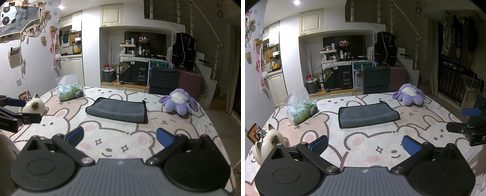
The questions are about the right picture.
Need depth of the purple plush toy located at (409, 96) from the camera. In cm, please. 67.0
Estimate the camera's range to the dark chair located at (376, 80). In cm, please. 142.9
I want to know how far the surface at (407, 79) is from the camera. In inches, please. 97.1
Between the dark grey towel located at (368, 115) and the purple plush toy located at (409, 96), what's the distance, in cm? 30.4
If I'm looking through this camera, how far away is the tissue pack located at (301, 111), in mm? 517
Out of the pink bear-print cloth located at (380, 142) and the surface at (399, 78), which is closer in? pink bear-print cloth located at (380, 142)
